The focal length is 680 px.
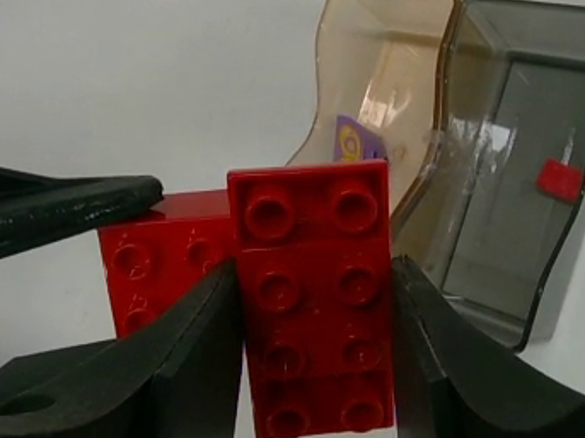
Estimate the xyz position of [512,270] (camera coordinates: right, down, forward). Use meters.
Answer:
(0.118, 0.027, 0.355)

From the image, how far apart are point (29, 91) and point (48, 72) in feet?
0.088

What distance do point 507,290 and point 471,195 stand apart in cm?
5.7

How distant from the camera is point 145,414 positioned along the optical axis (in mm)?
76

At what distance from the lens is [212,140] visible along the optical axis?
1.604 feet

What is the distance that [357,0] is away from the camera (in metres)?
0.378

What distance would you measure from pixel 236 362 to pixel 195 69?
0.407 m

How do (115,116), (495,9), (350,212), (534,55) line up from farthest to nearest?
(115,116), (534,55), (495,9), (350,212)

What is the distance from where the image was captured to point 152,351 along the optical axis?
96 mm

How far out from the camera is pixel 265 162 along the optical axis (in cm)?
46.0

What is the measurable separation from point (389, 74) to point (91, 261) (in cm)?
27.9

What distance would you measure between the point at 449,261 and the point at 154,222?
25.4 cm

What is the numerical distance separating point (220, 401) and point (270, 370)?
2.6cm

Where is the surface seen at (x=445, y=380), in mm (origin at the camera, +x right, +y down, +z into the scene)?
(18, 19, 81)

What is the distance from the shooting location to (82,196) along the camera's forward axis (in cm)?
14.9

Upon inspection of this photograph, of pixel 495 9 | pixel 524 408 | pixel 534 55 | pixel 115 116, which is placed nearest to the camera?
pixel 524 408

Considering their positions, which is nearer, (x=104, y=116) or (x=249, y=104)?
(x=249, y=104)

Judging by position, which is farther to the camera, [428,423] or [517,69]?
[517,69]

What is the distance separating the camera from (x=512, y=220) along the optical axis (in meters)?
0.359

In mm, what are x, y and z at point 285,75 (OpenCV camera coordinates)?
(-4, -99, 461)

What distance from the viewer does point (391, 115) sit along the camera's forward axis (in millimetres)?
410

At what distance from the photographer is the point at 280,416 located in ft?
0.481

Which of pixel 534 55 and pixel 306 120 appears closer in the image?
pixel 534 55
